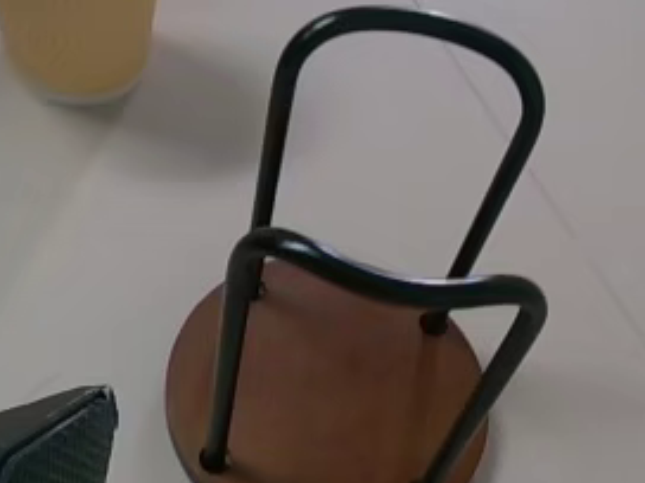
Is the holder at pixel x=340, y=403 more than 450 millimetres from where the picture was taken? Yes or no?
No.
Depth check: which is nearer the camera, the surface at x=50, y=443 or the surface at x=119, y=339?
The surface at x=50, y=443.
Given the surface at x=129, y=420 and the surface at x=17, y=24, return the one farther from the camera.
The surface at x=17, y=24.
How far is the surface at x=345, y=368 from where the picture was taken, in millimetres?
303 millimetres.
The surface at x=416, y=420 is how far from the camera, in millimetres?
297 millimetres.
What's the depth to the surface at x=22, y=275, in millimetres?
311 millimetres.
